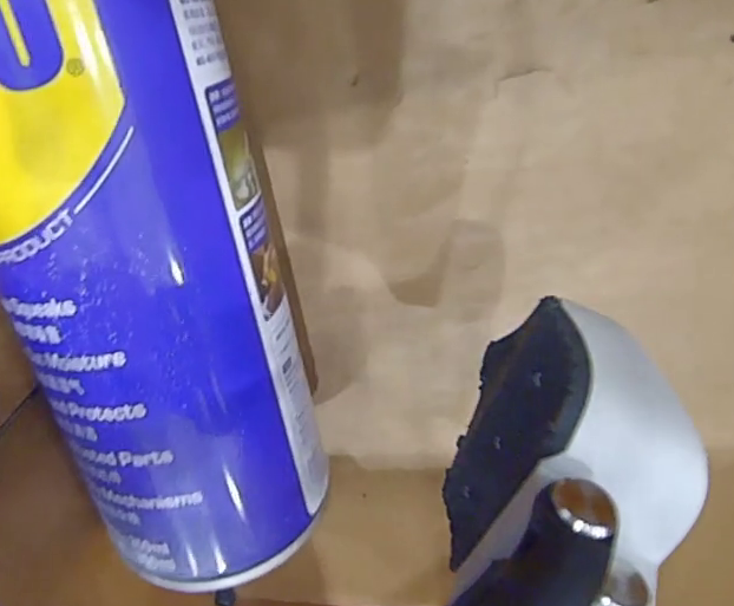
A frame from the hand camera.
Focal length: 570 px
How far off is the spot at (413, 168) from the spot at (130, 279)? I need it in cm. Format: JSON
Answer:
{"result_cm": 8.1}
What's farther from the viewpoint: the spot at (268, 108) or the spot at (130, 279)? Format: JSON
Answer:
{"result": "spot at (268, 108)"}
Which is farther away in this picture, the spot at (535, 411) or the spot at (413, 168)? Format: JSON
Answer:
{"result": "spot at (413, 168)"}
